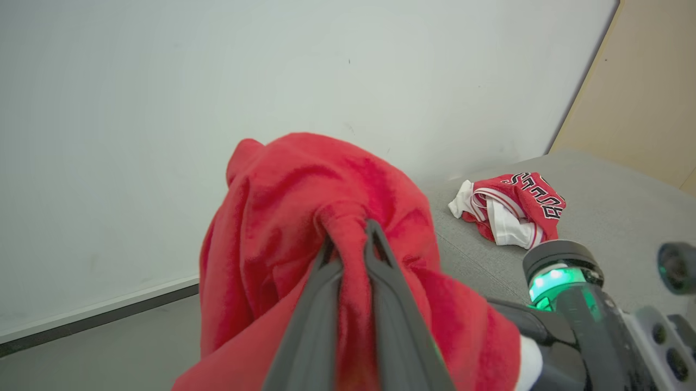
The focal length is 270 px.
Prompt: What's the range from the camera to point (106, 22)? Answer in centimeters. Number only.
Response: 38.5

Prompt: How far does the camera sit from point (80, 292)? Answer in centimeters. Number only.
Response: 56.5

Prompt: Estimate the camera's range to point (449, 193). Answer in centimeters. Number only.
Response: 64.2

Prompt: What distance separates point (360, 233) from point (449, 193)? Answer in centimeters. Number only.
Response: 60.2

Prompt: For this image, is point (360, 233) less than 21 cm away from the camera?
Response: Yes

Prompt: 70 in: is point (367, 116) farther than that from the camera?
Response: No

